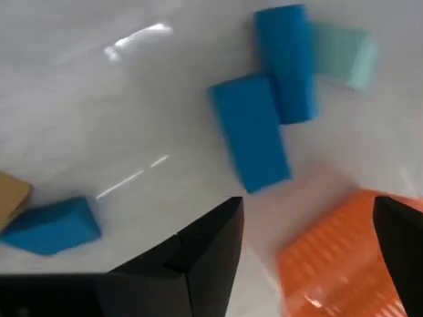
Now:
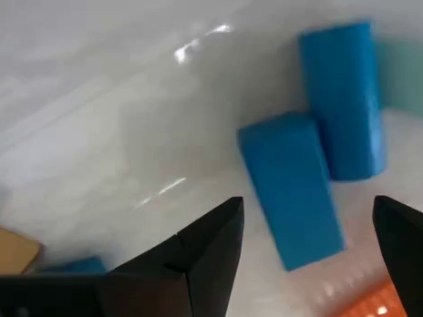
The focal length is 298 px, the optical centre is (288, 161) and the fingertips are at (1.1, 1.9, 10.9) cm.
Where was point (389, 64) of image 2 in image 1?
[317, 43]
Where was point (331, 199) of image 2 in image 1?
[281, 139]
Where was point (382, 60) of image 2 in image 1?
[313, 38]
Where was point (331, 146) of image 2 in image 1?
[281, 97]
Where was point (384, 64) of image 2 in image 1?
[314, 40]
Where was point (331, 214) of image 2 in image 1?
[281, 150]
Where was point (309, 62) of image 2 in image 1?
[264, 33]
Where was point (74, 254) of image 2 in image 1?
[61, 195]
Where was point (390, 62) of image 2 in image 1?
[318, 41]
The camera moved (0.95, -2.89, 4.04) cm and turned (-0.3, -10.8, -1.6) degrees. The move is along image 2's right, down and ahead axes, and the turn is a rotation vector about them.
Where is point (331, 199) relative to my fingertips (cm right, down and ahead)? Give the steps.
In image 1: (281, 139)
Lens distortion: small
Without the rotation = (281, 139) rotated by (0.3, 10.8, 1.6) degrees = (338, 138)
Shift in y = 138 − 199 = -61 px
Pixels from centre = 138 − 161 = -23 px
Depth = (focal length × move down − pixels from centre × move ahead) / shift = (298 × (-2.89) − (-23) × 4.04) / (-61) = (-861.22 − (-92.92)) / (-61) = -768.3 / (-61) = 12.6 cm
Right of the camera = (x − centre x) × depth / focal length = (331 − 288) × 12.6 / 298 = 1.8 cm
Down from the camera = (y − centre y) × depth / focal length = (199 − 161) × 12.6 / 298 = 1.6 cm
From the fingertips = (right, down, depth) − fingertips = (1.8, 1.6, 12.6) − (1.1, 1.9, 10.9) = (0.7, -0.3, 1.7) cm
If I closed now, would that point be between the fingertips? no
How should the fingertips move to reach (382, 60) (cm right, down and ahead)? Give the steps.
In image 1: (313, 38)
Lens distortion: small
Without the rotation = (313, 38) rotated by (0.3, 10.8, 1.6) degrees = (375, 33)
Shift in y = 33 − 60 = -27 px
Pixels from centre = 33 − 161 = -128 px
Depth = (focal length × move down − pixels from centre × move ahead) / shift = (298 × (-2.89) − (-128) × 4.04) / (-27) = (-861.22 − (-517.12)) / (-27) = -344.1 / (-27) = 12.7 cm
Right of the camera = (x − centre x) × depth / focal length = (382 − 288) × 12.7 / 298 = 4.0 cm
Down from the camera = (y − centre y) × depth / focal length = (60 − 161) × 12.7 / 298 = -4.3 cm
From the fingertips = (right, down, depth) − fingertips = (4.0, -4.3, 12.7) − (1.1, 1.9, 10.9) = (2.9, -6.2, 1.8) cm
If I closed now, would that point be between the fingertips? no
